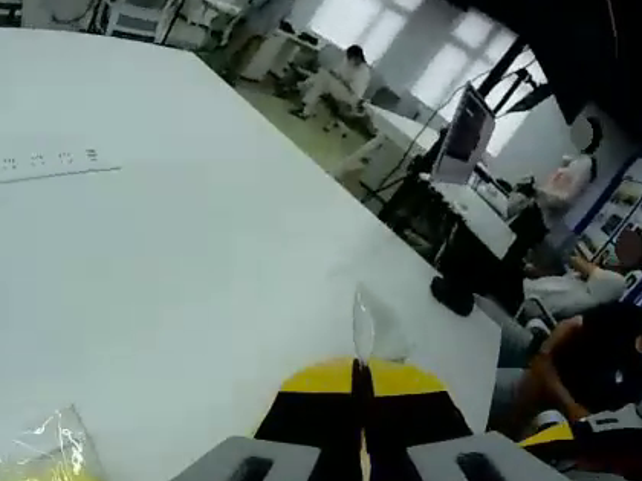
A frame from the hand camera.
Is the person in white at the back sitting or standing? Sitting
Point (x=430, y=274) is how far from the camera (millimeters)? ~605 millimeters
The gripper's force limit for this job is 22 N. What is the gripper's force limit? The gripper's force limit is 22 N.
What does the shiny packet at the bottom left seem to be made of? It seems to be made of clear plastic.
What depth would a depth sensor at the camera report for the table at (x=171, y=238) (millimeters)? ~339 millimeters
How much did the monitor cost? Can't tell from the photo.
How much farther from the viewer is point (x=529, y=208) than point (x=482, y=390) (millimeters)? ~1386 millimeters
